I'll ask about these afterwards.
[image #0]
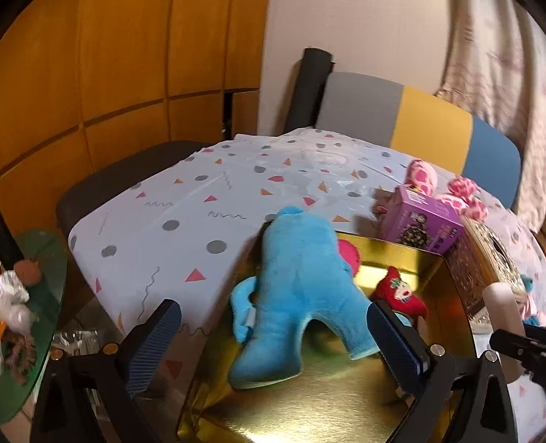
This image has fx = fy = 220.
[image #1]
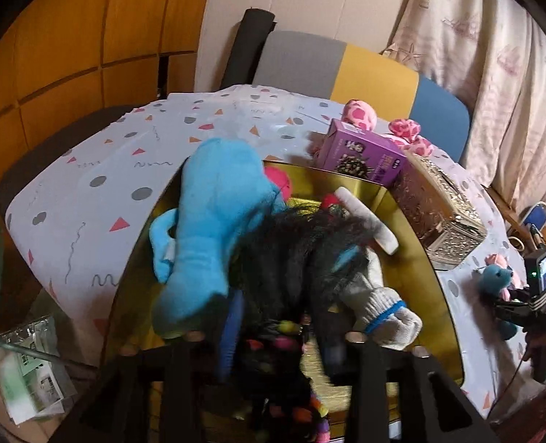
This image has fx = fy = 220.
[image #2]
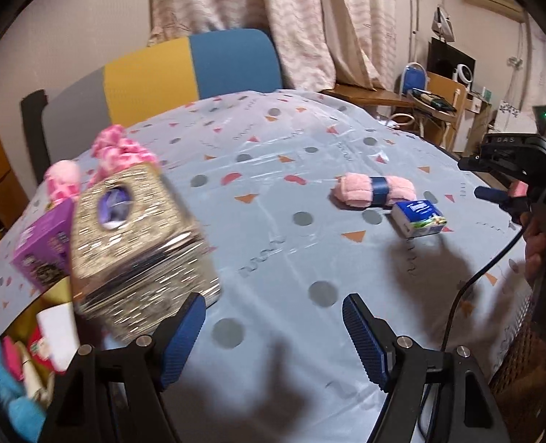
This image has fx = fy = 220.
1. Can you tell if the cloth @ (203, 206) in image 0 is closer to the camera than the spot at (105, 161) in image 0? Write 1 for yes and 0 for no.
1
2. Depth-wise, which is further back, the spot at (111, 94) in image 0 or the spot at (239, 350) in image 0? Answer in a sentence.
From the camera's viewpoint, the farther of the spot at (111, 94) in image 0 and the spot at (239, 350) in image 0 is the spot at (111, 94) in image 0.
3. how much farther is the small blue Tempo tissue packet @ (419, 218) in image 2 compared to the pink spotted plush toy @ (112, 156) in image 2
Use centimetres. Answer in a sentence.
The front-to-back separation from the pink spotted plush toy @ (112, 156) in image 2 back to the small blue Tempo tissue packet @ (419, 218) in image 2 is 4.2 cm.
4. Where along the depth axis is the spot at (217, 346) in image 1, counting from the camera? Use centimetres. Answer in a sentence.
The distance from the camera to the spot at (217, 346) in image 1 is 7.0 cm.
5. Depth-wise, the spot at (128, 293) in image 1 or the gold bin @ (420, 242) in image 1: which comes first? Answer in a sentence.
Weighing the spot at (128, 293) in image 1 against the gold bin @ (420, 242) in image 1 for camera distance, the nearer is the spot at (128, 293) in image 1.
